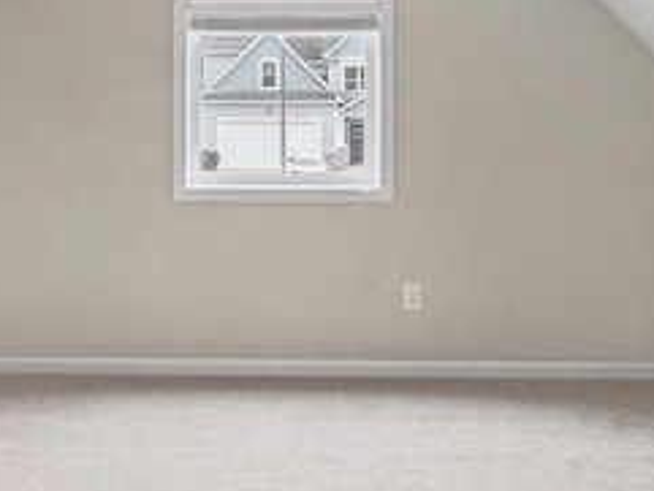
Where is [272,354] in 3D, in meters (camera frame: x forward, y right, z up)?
(4.44, -0.25, -0.48)

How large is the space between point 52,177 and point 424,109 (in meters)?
1.69

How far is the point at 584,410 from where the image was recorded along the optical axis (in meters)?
4.06

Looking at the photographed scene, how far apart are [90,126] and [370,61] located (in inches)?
50.9

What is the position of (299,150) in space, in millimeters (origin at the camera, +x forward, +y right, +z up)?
(4532, -131, 447)

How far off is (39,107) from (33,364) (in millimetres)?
1153

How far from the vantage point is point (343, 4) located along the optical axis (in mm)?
4282

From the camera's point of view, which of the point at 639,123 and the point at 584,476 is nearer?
the point at 584,476

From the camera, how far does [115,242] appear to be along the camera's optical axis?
4336 mm

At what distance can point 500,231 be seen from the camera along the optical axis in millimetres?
4428

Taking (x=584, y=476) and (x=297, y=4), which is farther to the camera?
(x=297, y=4)

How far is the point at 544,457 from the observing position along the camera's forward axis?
11.6ft

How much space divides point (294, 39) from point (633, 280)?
6.04 ft

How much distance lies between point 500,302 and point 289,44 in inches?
58.8

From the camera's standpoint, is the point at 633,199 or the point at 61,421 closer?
the point at 61,421

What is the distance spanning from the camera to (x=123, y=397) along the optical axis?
160 inches

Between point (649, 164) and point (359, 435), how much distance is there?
183cm

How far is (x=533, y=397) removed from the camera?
166 inches

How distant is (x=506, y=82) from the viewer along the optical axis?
171 inches

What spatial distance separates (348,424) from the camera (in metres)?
3.81

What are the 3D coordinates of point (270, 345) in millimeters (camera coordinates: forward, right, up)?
(4439, -264, -440)
